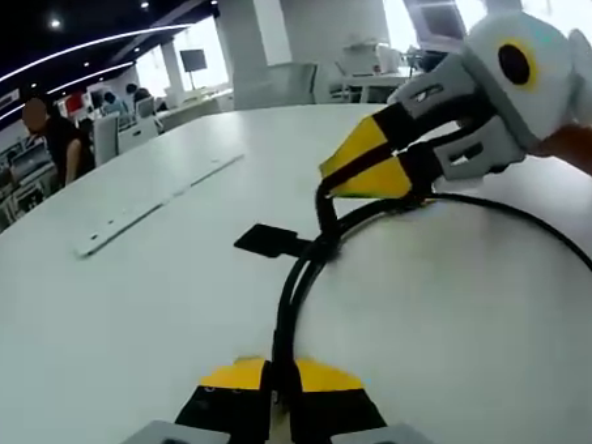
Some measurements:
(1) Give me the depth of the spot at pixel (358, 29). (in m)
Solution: Roughly 3.498 meters from the viewpoint.
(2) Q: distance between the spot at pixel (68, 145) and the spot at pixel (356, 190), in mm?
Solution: 1554 millimeters
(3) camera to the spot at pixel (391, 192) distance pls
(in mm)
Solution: I'd say 150 millimeters.
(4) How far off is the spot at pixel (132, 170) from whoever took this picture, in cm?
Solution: About 52.1 centimeters.
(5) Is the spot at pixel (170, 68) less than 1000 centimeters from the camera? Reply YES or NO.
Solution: YES
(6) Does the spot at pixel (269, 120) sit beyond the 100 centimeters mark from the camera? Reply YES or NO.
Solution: NO
